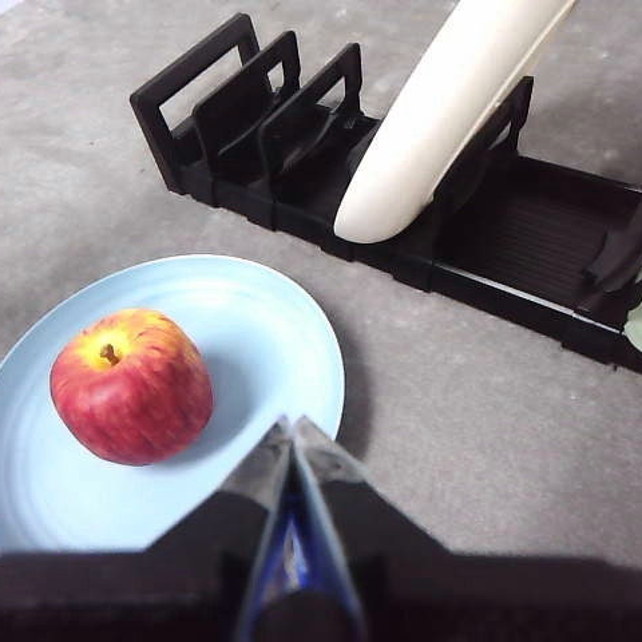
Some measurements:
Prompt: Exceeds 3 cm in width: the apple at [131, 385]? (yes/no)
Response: Yes.

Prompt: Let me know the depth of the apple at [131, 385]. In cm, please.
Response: 26.3 cm or so.

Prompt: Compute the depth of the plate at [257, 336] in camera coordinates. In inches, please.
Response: The camera is 13.7 in from the plate at [257, 336].

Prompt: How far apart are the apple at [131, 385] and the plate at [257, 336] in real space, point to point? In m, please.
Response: Roughly 0.101 m in a straight line.

